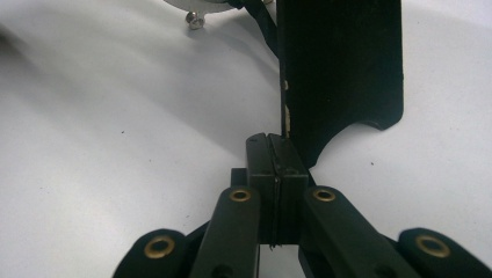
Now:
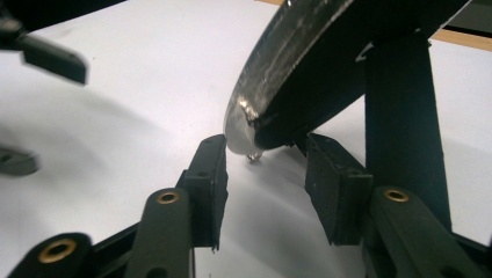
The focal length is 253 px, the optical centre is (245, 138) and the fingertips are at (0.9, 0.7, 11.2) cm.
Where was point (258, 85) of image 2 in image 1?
out of view
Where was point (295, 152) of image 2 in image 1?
[246, 21]
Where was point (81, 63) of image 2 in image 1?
out of view
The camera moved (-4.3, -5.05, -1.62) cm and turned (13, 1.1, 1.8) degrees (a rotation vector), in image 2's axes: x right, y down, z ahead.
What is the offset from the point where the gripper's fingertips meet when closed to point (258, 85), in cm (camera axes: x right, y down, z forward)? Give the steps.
In image 1: out of view, so can't triangulate
Depth ≈ 9.7 cm
Right of the camera = (x − centre x) × depth / focal length = (258 − 245) × 9.7 / 253 = 0.5 cm
Down from the camera = (y − centre y) × depth / focal length = (85 − 138) × 9.7 / 253 = -2.0 cm
Offset = (right, down, depth) − fingertips = (0.5, -2.0, 9.7) − (0.9, 0.7, 11.2) = (-0.4, -2.7, -1.5) cm
Between the fingers? no
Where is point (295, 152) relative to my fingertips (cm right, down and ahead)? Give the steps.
In image 1: (246, 21)
Lens distortion: small
With the camera's turn undone = (246, 21) rotated by (-13, -1.1, -1.8) degrees = (239, 85)
Shift in y = 85 − 152 = -67 px
Pixels from centre = 85 − 138 = -53 px
Depth = (focal length × move down − pixels from centre × move ahead) / shift = (253 × (-5.05) − (-53) × (-1.62)) / (-67) = (-1277.65 − 85.86) / (-67) = -1363.51 / (-67) = 20.4 cm
Right of the camera = (x − centre x) × depth / focal length = (295 − 245) × 20.4 / 253 = 4.0 cm
Down from the camera = (y − centre y) × depth / focal length = (152 − 138) × 20.4 / 253 = 1.1 cm
Offset = (right, down, depth) − fingertips = (4.0, 1.1, 20.4) − (0.9, 0.7, 11.2) = (3.1, 0.4, 9.2) cm
Between the fingers? no
